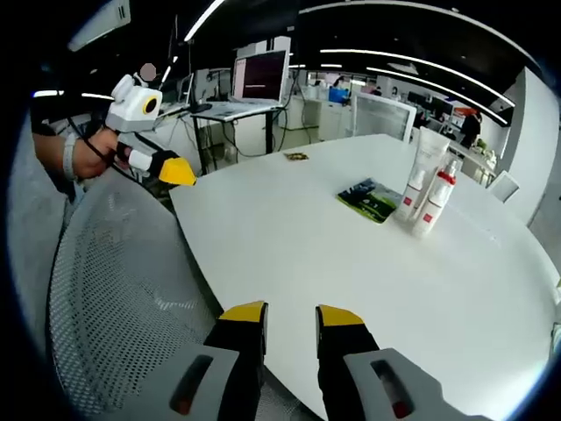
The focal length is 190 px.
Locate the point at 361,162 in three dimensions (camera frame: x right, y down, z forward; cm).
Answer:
(21.7, -17.9, 53.3)

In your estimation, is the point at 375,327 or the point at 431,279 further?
the point at 431,279

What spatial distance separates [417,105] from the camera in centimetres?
345.7

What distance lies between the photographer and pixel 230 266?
0.238 m

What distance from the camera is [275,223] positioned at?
0.307m

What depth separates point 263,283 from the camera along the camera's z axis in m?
0.221

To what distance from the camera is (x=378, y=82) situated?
160.31 inches

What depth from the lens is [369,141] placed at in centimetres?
76.1

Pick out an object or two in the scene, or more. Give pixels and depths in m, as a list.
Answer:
- pouch (372, 198): 0.370 m
- small white bottle (411, 195): 0.277 m
- tall white tube (427, 153): 0.247 m
- red-capped bottle (437, 200): 0.230 m

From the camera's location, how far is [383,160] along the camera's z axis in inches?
22.88

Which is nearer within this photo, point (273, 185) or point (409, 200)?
point (409, 200)

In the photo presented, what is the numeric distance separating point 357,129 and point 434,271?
1.202 m

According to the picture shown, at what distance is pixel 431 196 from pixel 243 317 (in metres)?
0.309

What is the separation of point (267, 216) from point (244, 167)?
8.44 inches

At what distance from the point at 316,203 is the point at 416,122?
2.356 m

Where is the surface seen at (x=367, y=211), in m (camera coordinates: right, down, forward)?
(0.145, -0.015, 0.336)

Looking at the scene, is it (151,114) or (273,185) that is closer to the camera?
(151,114)

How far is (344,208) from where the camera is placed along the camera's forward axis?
347 millimetres
